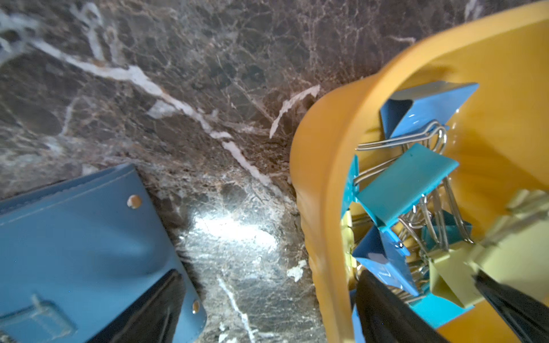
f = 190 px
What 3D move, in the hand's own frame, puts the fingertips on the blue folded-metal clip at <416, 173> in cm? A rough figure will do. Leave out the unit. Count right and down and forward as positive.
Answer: 9, -3, 4
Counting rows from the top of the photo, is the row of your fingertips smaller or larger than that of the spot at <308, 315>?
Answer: smaller
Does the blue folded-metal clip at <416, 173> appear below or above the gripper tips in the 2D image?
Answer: above
